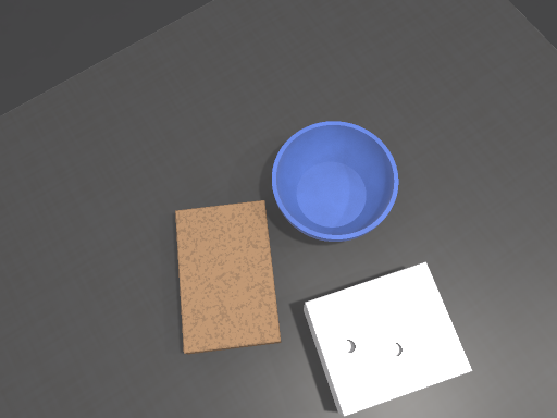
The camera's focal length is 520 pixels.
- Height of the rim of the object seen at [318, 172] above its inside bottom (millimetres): 38
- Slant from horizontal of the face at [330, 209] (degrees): 0
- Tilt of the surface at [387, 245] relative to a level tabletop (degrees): 0
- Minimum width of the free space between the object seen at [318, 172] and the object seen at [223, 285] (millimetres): 12
